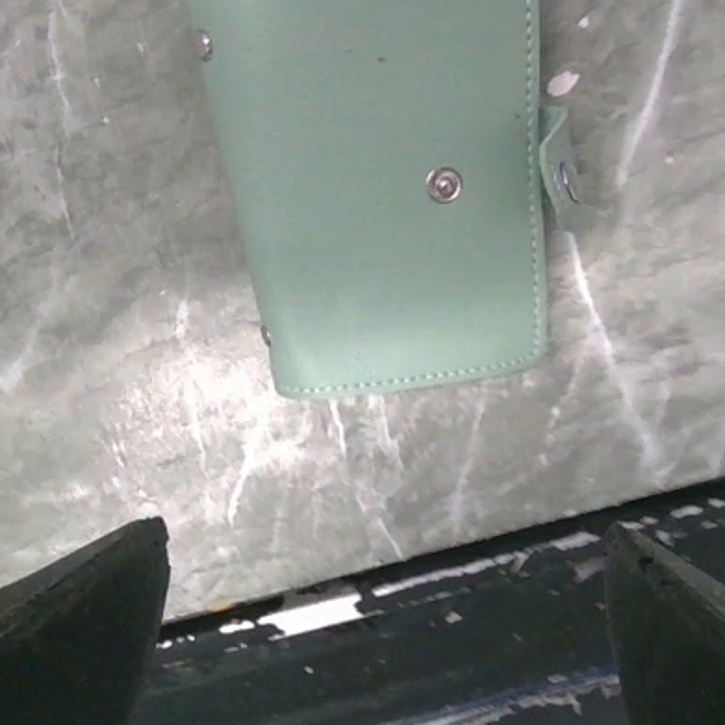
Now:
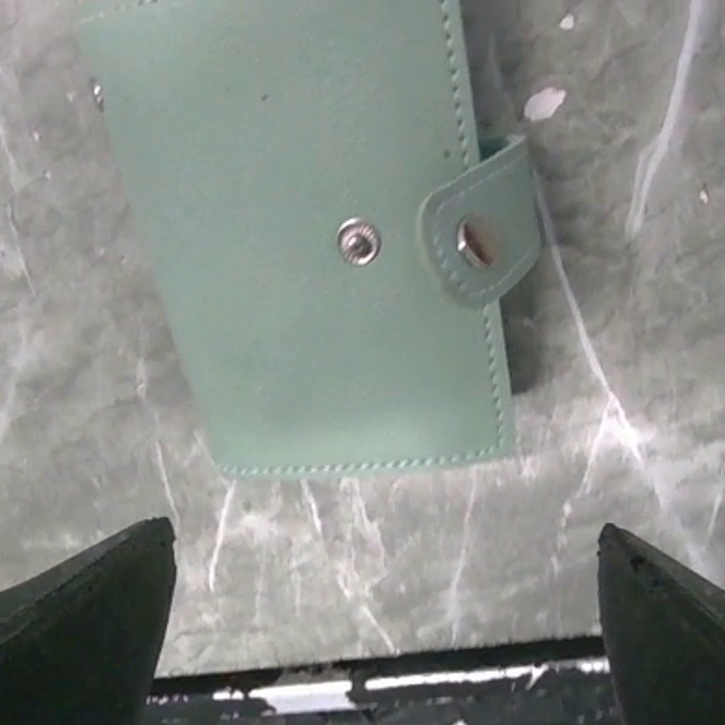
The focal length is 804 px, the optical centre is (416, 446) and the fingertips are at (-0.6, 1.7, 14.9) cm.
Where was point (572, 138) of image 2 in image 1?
[581, 111]
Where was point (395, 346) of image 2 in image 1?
[463, 274]
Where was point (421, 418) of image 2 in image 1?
[475, 333]
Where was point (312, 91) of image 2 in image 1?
[418, 59]
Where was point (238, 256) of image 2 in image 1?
[332, 197]
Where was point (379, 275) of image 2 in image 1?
[458, 214]
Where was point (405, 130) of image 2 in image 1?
[489, 95]
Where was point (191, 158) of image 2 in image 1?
[298, 108]
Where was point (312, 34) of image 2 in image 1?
[423, 12]
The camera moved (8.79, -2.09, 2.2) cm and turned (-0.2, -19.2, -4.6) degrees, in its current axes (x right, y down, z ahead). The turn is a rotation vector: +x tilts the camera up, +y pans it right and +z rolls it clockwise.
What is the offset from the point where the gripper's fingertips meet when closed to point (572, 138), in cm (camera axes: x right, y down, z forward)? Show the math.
Match in image 1: (581, 111)
Lens distortion: small
Without the rotation = (581, 111) rotated by (0.2, 19.2, 4.6) degrees = (928, 86)
Disparity in x = 928 − 572 = 356 px
Pixels from centre = 928 − 416 = 512 px
Depth = (focal length × move right − pixels from centre × move ahead) / disparity = (804 × 8.79 − 512 × 2.2) / 356 = (7067.16 − 1126.4) / 356 = 5940.76 / 356 = 16.7 cm
Right of the camera = (x − centre x) × depth / focal length = (572 − 416) × 16.7 / 804 = 3.2 cm
Down from the camera = (y − centre y) × depth / focal length = (138 − 446) × 16.7 / 804 = -6.4 cm
Offset = (right, down, depth) − fingertips = (3.2, -6.4, 16.7) − (-0.6, 1.7, 14.9) = (3.8, -8.1, 1.8) cm
Would the fingertips close on that exact spot? no
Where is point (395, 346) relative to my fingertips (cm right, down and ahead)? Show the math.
Match in image 1: (463, 274)
Lens distortion: small
Without the rotation = (463, 274) rotated by (0.2, 19.2, 4.6) degrees = (765, 273)
Disparity in x = 765 − 395 = 370 px
Pixels from centre = 765 − 416 = 349 px
Depth = (focal length × move right − pixels from centre × move ahead) / disparity = (804 × 8.79 − 349 × 2.2) / 370 = (7067.16 − 767.8) / 370 = 6299.36 / 370 = 17.0 cm
Right of the camera = (x − centre x) × depth / focal length = (395 − 416) × 17.0 / 804 = -0.4 cm
Down from the camera = (y − centre y) × depth / focal length = (346 − 446) × 17.0 / 804 = -2.1 cm
Offset = (right, down, depth) − fingertips = (-0.4, -2.1, 17.0) − (-0.6, 1.7, 14.9) = (0.2, -3.8, 2.1) cm
Would the fingertips close on that exact spot? no
